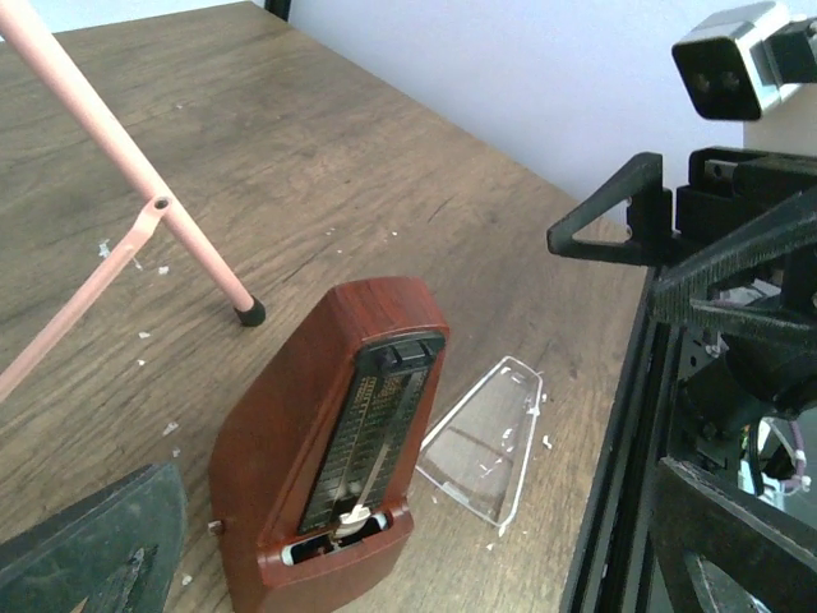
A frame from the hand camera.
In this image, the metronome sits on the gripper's left.
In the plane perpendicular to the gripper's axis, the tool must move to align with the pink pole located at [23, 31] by 5.0 inches left and 3.4 inches up.
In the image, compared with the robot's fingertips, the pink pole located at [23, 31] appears higher.
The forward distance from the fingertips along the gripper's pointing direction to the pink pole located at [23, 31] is 4.4 inches.
